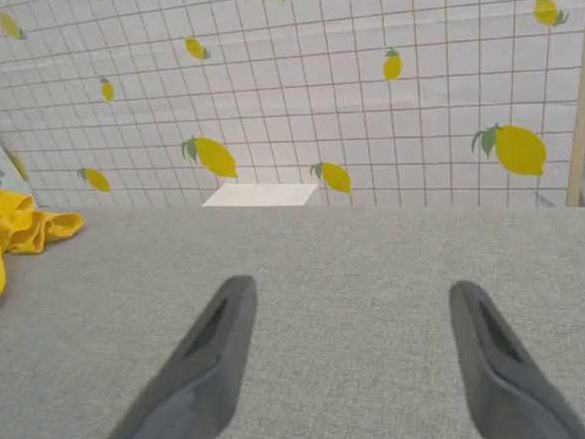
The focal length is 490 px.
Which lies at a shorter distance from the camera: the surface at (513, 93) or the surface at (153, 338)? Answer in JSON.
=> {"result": "surface at (153, 338)"}
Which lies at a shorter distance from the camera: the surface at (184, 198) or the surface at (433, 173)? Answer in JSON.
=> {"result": "surface at (433, 173)"}
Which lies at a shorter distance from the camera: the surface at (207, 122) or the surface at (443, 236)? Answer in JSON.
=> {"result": "surface at (443, 236)"}
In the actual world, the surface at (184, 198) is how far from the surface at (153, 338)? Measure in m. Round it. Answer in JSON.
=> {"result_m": 0.82}
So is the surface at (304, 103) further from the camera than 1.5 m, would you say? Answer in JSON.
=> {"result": false}
